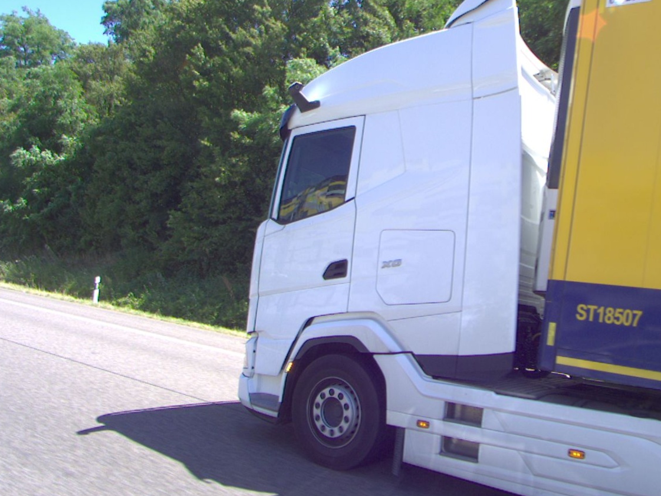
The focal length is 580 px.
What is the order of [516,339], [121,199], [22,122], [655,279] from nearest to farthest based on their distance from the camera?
[655,279], [516,339], [121,199], [22,122]

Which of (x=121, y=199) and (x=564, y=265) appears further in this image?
(x=121, y=199)

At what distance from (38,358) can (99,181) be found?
24.9 m

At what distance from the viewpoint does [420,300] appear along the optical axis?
4.62m

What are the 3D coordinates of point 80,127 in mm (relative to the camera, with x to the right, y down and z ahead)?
(-13812, -6421, 36317)

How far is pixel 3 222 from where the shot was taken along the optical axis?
41.8 metres

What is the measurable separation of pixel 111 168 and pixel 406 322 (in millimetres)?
28561

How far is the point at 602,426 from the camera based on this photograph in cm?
354

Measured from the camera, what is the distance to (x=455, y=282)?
4428mm

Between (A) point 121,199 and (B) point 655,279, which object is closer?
(B) point 655,279

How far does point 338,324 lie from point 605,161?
2.56 m

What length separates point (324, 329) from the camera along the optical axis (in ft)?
17.4

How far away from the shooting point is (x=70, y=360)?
31.8 feet

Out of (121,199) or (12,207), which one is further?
(12,207)

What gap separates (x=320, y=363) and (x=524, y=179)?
2371 millimetres

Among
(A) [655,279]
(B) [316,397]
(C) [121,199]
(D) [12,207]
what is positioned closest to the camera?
(A) [655,279]

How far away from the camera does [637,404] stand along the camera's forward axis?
4.12 metres

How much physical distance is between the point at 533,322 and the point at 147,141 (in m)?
28.9

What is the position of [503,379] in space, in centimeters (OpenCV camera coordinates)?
(127, 92, 406)

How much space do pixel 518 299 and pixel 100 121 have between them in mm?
38948

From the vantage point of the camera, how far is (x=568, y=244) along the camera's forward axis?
154 inches

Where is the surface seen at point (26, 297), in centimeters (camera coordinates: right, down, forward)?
(-1137, 190, 2415)

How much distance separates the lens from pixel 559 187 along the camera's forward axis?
3.99 metres
